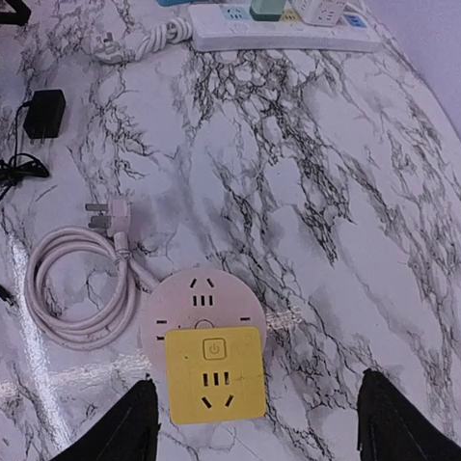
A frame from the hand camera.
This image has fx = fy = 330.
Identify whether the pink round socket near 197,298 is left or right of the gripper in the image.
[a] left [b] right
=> a
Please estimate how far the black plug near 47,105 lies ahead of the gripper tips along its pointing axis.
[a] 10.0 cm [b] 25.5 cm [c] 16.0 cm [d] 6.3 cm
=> b
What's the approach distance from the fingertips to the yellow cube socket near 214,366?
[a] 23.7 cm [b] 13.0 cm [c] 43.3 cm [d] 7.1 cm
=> d
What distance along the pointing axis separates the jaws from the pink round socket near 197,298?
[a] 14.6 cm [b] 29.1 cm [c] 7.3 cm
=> a
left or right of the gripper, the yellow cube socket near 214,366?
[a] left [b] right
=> a
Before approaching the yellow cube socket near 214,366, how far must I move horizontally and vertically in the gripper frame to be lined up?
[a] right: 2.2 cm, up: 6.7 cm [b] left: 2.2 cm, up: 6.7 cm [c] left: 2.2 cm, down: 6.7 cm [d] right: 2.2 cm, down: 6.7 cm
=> c
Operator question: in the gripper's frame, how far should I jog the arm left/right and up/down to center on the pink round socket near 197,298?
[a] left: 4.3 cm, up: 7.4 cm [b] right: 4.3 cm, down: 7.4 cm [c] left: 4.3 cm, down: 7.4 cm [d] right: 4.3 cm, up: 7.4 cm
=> c
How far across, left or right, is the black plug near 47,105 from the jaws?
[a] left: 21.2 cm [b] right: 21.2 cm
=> a
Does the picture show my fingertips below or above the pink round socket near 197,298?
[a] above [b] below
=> b
